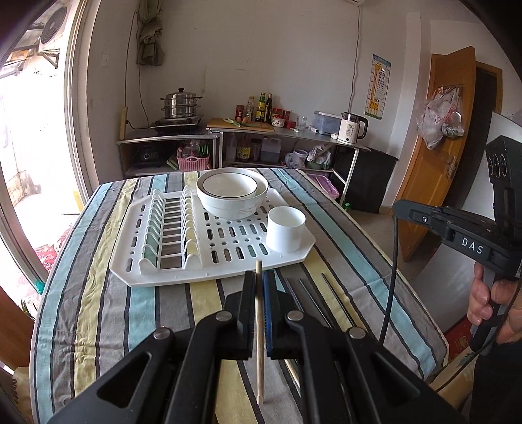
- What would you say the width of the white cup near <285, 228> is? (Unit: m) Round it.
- 0.06 m.
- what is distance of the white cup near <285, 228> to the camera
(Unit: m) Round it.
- 0.33 m.
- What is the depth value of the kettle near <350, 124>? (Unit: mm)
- 1194 mm.
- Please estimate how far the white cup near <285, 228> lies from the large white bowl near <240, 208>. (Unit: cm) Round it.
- 10 cm.
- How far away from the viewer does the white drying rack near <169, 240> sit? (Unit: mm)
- 365 mm.
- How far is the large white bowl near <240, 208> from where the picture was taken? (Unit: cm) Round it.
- 38 cm.
